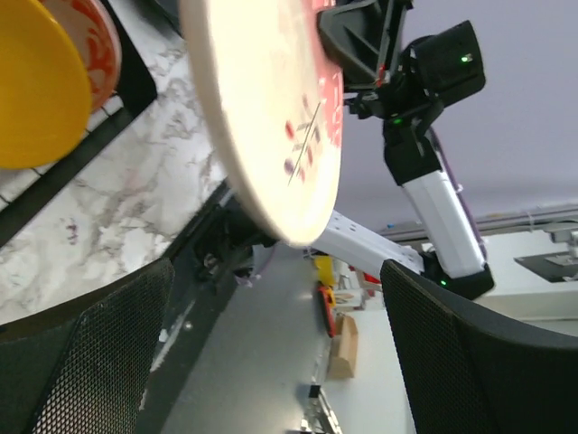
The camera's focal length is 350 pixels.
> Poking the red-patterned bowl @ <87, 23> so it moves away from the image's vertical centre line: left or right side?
right
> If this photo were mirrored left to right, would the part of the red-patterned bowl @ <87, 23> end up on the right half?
yes
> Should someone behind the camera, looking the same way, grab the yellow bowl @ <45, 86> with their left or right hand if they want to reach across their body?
right
